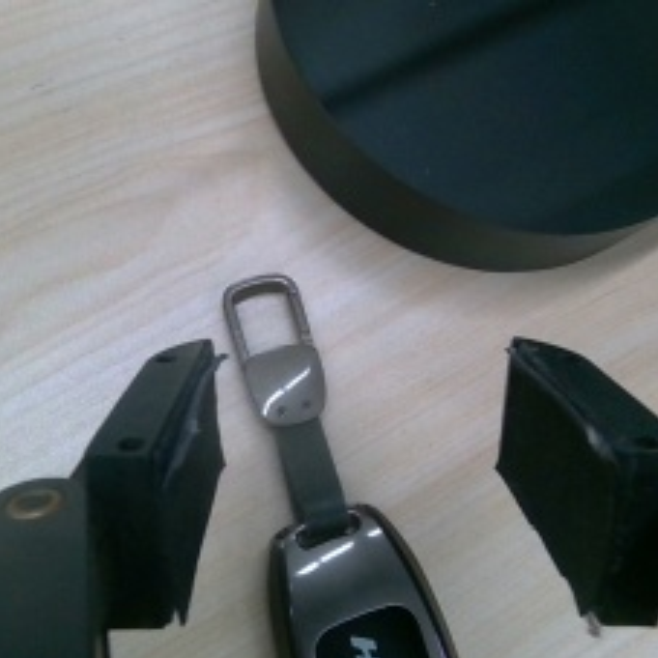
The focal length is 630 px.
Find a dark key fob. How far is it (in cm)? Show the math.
Position in the image: (363, 642)
Endpoints: (279, 643), (430, 592)
Apparent size = sqrt((430 - 279)^2 + (643 - 592)^2) = 159 px
True size ≈ 3.6 cm
Distance = focal length * true size / apparent size = 630 * 3.6 / 159 = 14.3 cm
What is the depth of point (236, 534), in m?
0.161
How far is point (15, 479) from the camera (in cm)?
15.6
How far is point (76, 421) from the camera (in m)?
0.161
